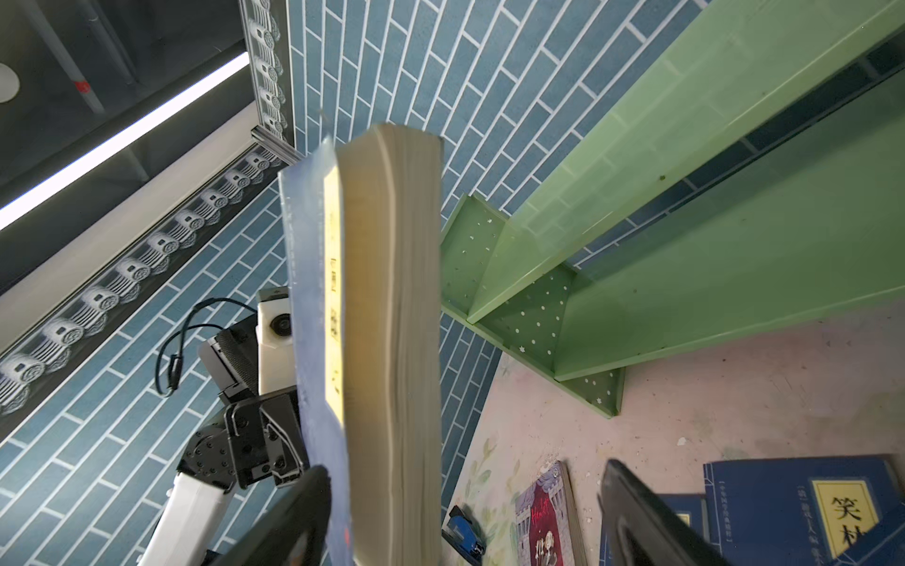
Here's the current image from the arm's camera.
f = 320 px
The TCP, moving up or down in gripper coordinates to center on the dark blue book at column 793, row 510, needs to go 180 millimeters down.
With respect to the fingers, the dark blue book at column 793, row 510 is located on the right.
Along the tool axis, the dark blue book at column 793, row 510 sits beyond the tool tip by 97 millimeters.
